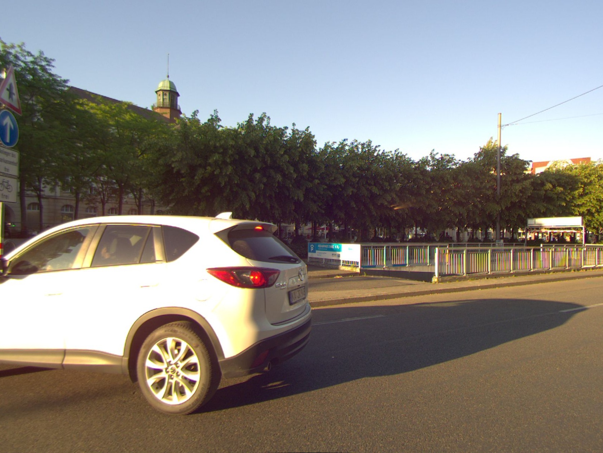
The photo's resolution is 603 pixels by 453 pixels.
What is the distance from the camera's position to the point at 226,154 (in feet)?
58.2

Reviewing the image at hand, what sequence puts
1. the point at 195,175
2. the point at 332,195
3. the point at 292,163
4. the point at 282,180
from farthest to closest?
the point at 332,195, the point at 292,163, the point at 282,180, the point at 195,175

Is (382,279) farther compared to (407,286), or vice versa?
(382,279)

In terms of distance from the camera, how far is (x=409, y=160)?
27848 millimetres

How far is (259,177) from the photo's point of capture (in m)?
19.1

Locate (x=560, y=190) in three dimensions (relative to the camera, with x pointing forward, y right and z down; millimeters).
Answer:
(29921, 21329, -2872)

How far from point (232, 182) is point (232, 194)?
0.56m

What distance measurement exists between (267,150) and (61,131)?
1631 centimetres

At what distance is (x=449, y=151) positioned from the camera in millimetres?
29194

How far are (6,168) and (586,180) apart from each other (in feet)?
124

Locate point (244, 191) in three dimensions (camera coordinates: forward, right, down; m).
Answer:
(18.59, -2.82, -1.66)

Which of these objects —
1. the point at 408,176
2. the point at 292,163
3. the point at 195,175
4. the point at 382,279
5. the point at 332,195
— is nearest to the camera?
the point at 382,279

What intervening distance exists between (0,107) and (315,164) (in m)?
17.6

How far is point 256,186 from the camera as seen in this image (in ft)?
63.1

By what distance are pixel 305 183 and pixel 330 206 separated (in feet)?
13.8

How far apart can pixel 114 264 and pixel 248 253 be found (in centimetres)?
123

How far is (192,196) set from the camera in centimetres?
1823

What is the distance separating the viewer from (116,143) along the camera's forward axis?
103ft

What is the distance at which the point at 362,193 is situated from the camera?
2434 cm

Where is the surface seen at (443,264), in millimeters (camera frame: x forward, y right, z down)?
(12193, 4708, 1208)

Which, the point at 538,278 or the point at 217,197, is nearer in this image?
the point at 538,278

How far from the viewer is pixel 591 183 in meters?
29.8

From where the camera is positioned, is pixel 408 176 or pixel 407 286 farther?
pixel 408 176
